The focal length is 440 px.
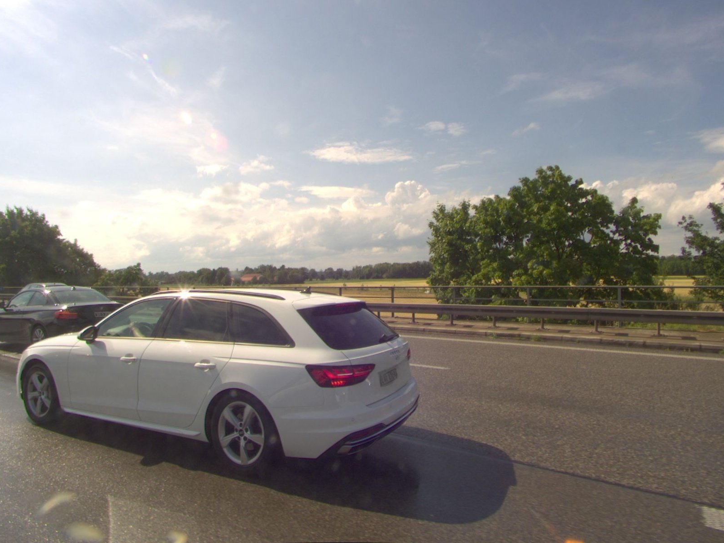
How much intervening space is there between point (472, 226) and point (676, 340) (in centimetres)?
1025

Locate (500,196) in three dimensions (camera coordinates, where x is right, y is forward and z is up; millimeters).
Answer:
(6629, 21876, 3479)

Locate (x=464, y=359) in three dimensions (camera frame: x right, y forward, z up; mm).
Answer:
(1948, 8589, -1630)

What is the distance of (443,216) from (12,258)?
44.7m

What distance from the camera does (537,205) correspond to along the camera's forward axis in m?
19.3

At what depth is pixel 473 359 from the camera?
8.75 meters

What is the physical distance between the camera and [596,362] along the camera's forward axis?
27.7ft

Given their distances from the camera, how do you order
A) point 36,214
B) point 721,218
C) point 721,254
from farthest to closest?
point 36,214
point 721,254
point 721,218

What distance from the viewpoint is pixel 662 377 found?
714cm

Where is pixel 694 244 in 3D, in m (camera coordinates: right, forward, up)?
(12.78, 17.86, 1.00)

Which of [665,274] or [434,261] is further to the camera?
[665,274]

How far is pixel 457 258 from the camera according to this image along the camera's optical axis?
2140cm

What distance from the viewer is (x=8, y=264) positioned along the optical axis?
142ft

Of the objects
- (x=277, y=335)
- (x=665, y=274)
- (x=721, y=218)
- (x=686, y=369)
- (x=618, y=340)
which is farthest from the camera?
(x=665, y=274)

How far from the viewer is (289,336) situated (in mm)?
3470

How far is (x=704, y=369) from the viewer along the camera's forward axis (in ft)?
25.7

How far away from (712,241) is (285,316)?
19327 mm

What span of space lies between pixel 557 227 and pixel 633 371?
38.5 feet

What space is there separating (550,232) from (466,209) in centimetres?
451

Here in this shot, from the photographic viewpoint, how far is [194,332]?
13.8ft

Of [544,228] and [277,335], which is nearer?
[277,335]

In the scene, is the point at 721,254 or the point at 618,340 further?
the point at 721,254

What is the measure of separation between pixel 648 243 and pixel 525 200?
250 inches
